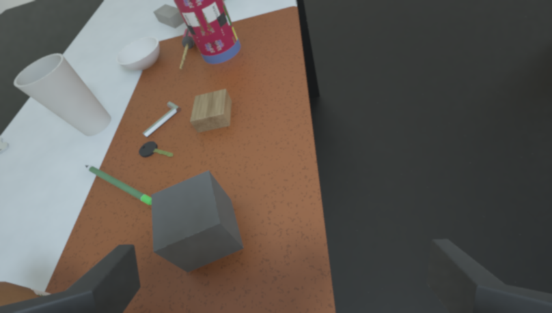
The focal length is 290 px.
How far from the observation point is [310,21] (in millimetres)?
2141

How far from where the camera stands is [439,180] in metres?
1.165

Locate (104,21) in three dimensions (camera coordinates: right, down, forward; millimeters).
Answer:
(-426, -335, 720)

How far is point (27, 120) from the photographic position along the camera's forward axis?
0.514 m

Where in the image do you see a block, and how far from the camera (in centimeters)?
[211, 111], 36.1 centimeters

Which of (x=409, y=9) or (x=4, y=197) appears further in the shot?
(x=409, y=9)

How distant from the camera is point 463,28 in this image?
5.493ft

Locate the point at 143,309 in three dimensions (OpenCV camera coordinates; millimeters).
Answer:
(-117, 135, 256)

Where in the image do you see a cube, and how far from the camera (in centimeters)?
(194, 223), 23.0 centimeters

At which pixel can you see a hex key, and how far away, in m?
(163, 119), 0.404 m

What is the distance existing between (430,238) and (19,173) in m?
1.150

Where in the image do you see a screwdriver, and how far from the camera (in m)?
(187, 44), 0.507 m

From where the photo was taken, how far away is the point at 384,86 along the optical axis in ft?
5.098

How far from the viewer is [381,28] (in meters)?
1.870

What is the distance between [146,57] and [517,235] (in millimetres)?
1227

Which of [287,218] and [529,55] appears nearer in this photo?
[287,218]

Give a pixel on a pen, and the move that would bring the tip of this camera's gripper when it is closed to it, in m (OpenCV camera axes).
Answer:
(120, 184), offset (-0.188, -0.004, 0.245)

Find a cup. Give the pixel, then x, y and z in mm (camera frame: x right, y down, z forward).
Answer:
[64,94], at (-274, -80, 375)

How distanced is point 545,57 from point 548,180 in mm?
725

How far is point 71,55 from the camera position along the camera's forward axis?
25.22 inches

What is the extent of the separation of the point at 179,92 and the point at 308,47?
107.8 cm

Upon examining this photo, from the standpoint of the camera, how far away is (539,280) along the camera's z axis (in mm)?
894

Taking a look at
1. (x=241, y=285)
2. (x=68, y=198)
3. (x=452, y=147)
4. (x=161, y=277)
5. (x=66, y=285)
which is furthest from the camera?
(x=452, y=147)
